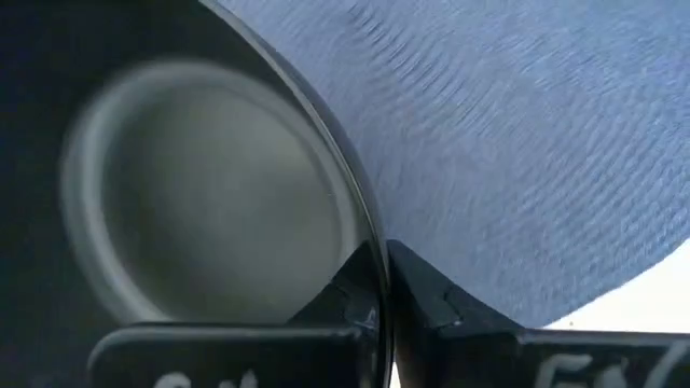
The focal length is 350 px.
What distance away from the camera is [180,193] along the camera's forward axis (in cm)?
14.7

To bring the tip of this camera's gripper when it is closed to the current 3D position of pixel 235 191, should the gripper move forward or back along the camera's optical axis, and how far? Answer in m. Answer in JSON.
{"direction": "forward", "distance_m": 0.033}

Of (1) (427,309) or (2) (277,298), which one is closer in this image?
(1) (427,309)

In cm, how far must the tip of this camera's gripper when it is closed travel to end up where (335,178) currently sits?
3.8

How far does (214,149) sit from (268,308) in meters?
0.069

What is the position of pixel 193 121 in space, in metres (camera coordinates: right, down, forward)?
(-0.062, -0.031, 0.140)

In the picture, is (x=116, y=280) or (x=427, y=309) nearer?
(x=427, y=309)

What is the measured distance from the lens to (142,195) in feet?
0.495

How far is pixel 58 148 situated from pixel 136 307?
7.6 centimetres

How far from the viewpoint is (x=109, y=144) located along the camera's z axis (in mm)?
148

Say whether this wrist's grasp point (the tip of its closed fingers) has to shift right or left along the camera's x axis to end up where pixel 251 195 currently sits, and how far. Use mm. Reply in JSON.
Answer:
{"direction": "left", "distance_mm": 49}

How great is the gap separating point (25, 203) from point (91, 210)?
0.89 inches

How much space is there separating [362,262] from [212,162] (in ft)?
0.282

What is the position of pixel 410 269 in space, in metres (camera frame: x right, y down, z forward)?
(0.014, 0.017, 0.081)

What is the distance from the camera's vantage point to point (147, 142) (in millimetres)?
146

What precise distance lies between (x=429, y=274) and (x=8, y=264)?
0.168m

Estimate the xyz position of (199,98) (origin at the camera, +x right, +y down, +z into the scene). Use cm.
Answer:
(-5.8, -3.9, 13.7)

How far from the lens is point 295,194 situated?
137mm

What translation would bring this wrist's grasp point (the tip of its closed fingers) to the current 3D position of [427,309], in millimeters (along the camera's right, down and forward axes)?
(4, 1, -46)

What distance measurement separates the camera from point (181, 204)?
0.148 metres

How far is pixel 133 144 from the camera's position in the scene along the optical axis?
0.483 ft

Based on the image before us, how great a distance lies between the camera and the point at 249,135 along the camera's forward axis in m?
0.137

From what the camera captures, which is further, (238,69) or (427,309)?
(238,69)

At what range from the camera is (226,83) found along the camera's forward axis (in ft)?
0.436

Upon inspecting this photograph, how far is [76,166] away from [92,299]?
5.8cm
